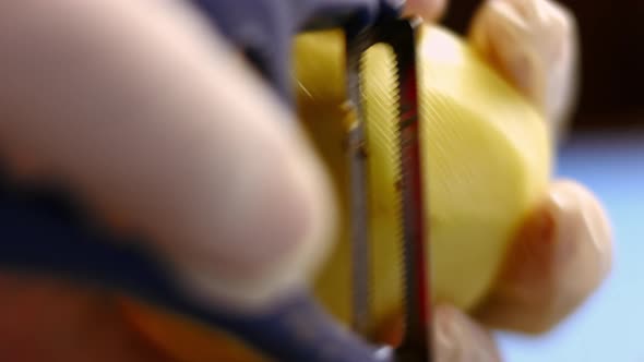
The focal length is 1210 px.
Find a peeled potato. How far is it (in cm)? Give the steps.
Pixel: (455, 164)
Endpoints: (381, 46), (481, 297)
Span in the image = sqrt((481 - 381)^2 + (297 - 46)^2) = 270 px
Physical span: about 5.6 cm
Depth = focal length * physical span / span in the image = 1210 * 5.6 / 270 = 25.1 cm
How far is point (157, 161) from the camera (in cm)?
16.5
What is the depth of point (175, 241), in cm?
16.7
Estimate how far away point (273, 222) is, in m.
0.167
